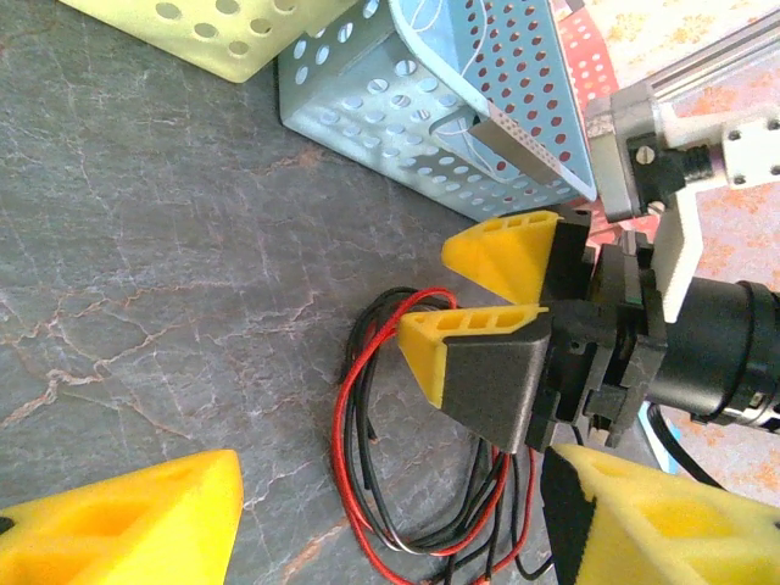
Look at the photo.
> Would the right arm have the shorter reach to the yellow basket at pixel [228, 37], if arms stood at the photo's left and right edges?
no
> To push the yellow basket at pixel [228, 37] off the nearer of the photo's left and right edges, which side of it do I poke, right or left?
right
